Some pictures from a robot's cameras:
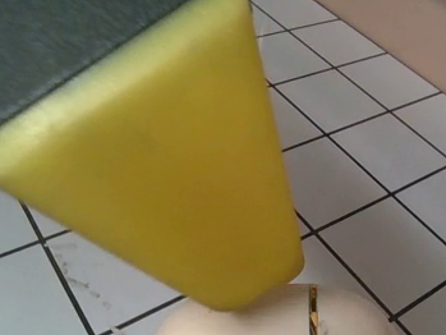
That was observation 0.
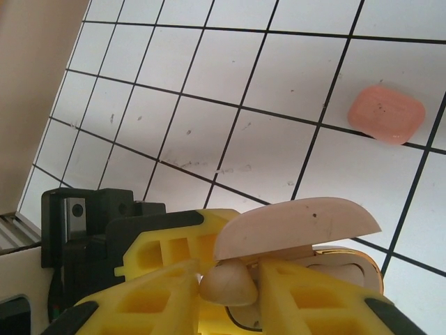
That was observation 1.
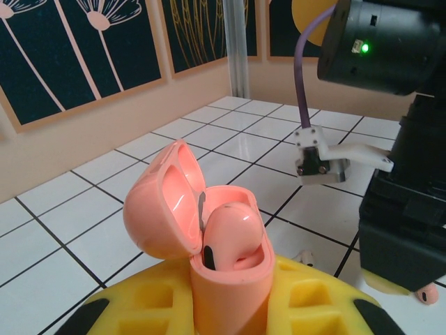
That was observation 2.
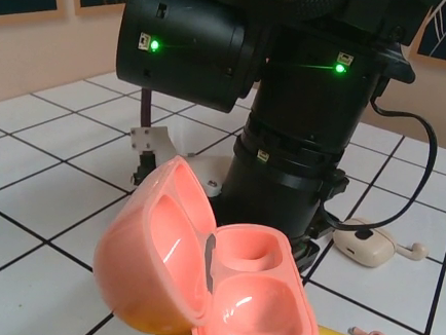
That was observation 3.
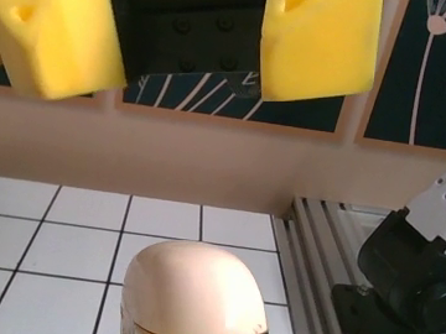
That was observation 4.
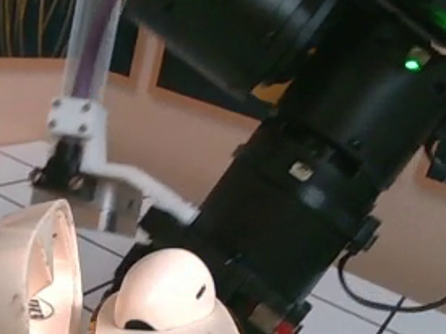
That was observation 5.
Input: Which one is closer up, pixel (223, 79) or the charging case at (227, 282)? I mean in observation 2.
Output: the charging case at (227, 282)
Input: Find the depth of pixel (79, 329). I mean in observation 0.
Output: 0.351m
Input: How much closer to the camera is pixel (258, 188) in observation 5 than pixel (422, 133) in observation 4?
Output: 0.487m
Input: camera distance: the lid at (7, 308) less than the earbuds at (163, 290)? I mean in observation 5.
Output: yes
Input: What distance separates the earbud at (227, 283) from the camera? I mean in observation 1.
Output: 0.083m
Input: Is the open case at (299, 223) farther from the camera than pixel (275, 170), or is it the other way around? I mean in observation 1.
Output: pixel (275, 170)
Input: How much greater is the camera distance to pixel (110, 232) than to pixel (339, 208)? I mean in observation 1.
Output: 0.027m
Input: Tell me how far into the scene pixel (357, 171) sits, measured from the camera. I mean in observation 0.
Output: 0.500m
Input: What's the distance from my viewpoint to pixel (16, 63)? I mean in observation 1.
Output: 0.532m
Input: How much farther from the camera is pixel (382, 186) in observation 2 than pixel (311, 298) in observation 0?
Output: 0.106m
